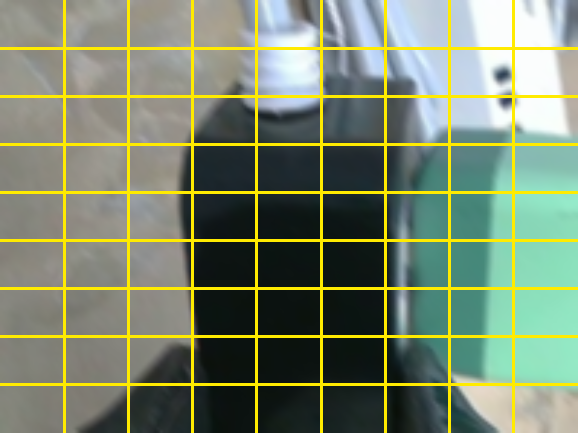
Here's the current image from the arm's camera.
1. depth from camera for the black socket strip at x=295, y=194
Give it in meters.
0.114m from the camera.
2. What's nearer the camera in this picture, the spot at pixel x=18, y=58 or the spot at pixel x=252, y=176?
The spot at pixel x=252, y=176 is closer.
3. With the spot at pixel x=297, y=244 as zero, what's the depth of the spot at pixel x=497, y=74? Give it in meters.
Approximately 0.182m.
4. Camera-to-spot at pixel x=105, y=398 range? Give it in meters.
0.235m from the camera.
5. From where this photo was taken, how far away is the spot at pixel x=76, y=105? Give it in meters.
Estimated at 0.226m.
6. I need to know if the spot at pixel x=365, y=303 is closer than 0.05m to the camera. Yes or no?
no
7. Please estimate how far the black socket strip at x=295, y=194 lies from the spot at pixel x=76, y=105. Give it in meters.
They're about 0.127m apart.
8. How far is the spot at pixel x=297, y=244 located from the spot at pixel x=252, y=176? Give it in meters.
roughly 0.011m
